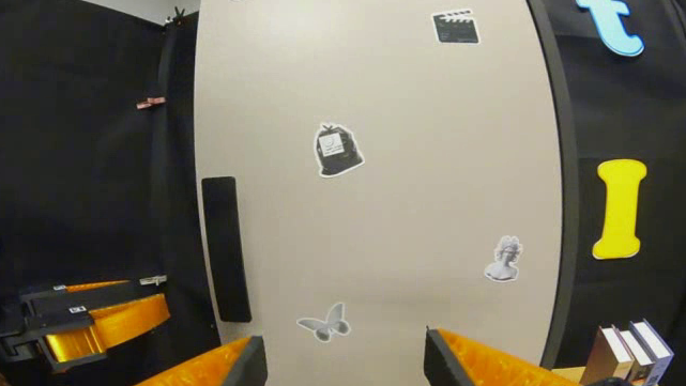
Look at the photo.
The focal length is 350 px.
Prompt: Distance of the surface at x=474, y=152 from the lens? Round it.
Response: It's roughly 27 cm from the lens.

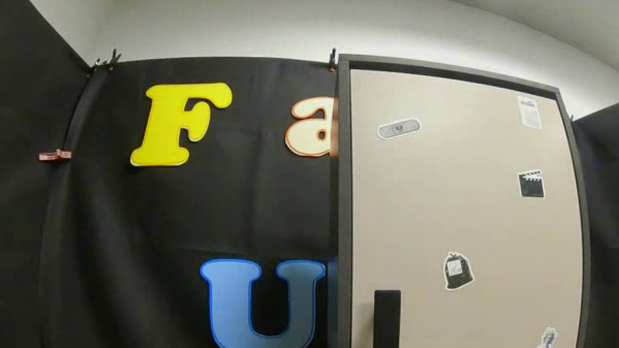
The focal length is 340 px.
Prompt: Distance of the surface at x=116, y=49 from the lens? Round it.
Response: It's roughly 105 cm from the lens.

